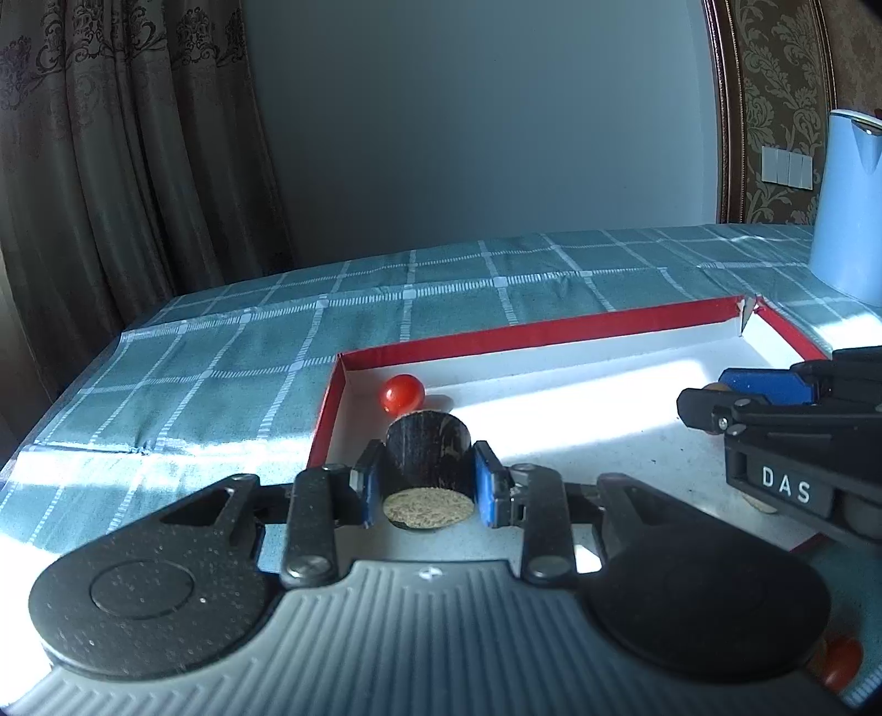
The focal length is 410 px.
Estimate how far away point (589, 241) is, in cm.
49.6
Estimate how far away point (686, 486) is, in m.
0.17
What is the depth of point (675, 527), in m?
0.06
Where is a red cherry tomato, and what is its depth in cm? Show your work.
Pixel: (402, 394)
Endpoints: (380, 402), (423, 386)
Size in pixels = sqrt((423 - 380)**2 + (402 - 386)**2) = 46 px
Real size ~ 2.7 cm
Depth = focal length * real size / size in pixels = 410 * 2.7 / 46 = 24.1 cm
